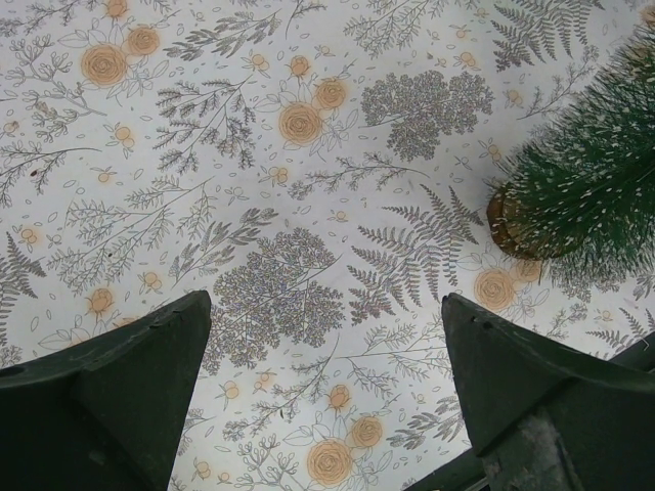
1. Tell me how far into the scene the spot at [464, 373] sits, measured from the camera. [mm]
124 millimetres.
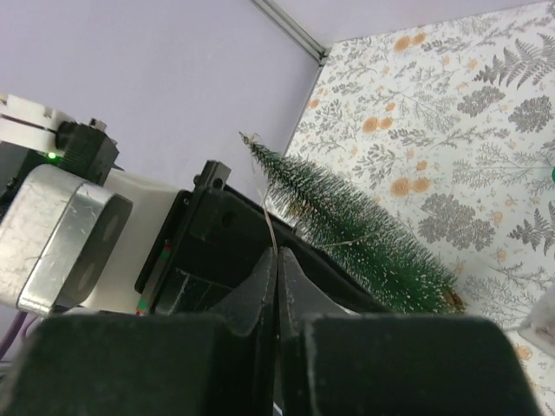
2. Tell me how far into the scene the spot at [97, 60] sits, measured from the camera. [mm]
700 millimetres.
